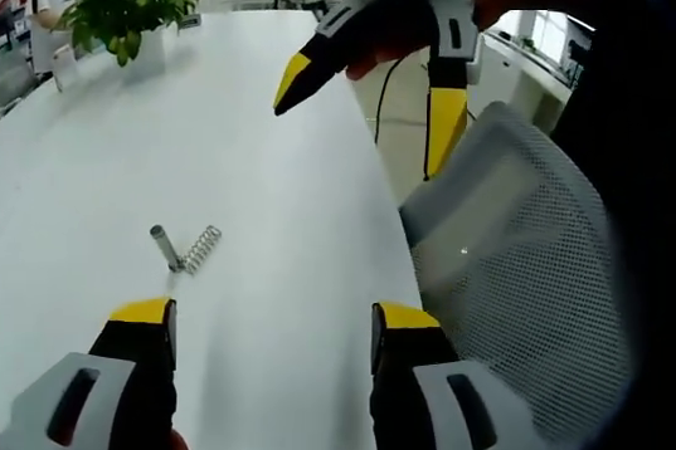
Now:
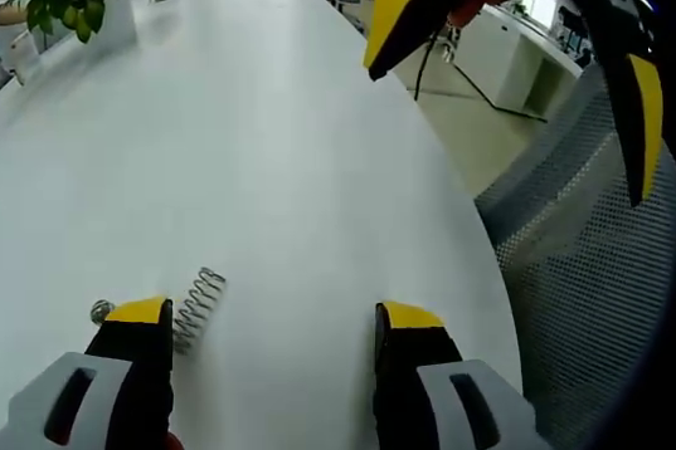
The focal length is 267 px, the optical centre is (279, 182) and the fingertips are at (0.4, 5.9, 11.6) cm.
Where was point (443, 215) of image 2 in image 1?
[374, 226]
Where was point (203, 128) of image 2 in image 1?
[220, 150]
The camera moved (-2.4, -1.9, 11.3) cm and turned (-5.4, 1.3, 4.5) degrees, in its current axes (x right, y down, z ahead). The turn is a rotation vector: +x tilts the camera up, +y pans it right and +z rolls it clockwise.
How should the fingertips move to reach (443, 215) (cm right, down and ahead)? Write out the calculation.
Same point in image 1: (374, 226)
Lens distortion: too large to triangulate
Depth by eye: about 16.7 cm
Right of the camera: about 12.0 cm
Down from the camera: about 2.4 cm
From the fingertips = (right, down, depth) - fingertips = (12.0, 2.4, 16.7) - (0.4, 5.9, 11.6) = (11.6, -3.5, 5.1) cm
Between the fingers? no
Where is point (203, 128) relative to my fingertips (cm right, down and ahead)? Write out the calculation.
Same point in image 1: (220, 150)
Lens distortion: small
With the camera's turn undone = (220, 150) rotated by (5.4, -1.3, -4.5) degrees = (209, 129)
Parallax in x = 209 - 203 = 6 px, too small to triangulate
Depth by eye: about 23.6 cm
Right of the camera: about -7.0 cm
Down from the camera: about -5.0 cm
From the fingertips = (right, down, depth) - fingertips = (-7.0, -5.0, 23.6) - (0.4, 5.9, 11.6) = (-7.4, -10.9, 12.0) cm
Between the fingers? no
